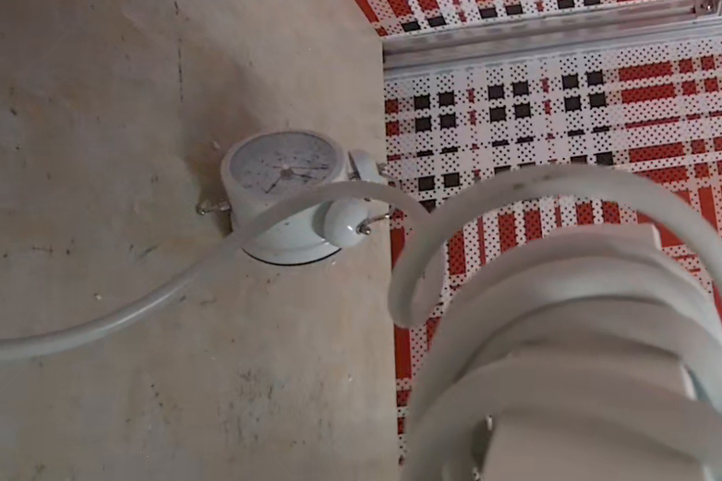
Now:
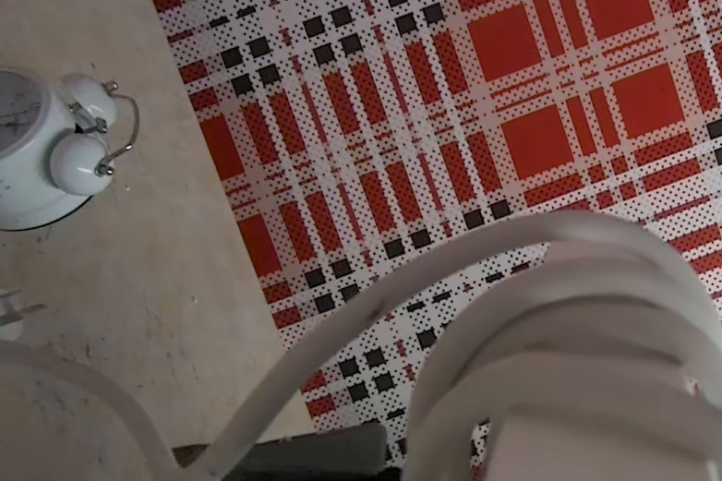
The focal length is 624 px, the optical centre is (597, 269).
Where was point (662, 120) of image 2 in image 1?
out of view
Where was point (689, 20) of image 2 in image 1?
out of view
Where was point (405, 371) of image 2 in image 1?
out of view
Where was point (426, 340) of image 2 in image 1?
out of view
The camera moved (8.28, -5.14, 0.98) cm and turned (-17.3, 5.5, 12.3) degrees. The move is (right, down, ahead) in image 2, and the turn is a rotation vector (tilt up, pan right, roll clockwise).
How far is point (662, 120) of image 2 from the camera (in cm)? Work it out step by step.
Match in image 1: out of view, so can't triangulate
Estimated depth ≈ 75.2 cm
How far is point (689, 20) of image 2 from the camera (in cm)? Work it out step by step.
Match in image 1: out of view, so can't triangulate
Estimated depth ≈ 74.2 cm
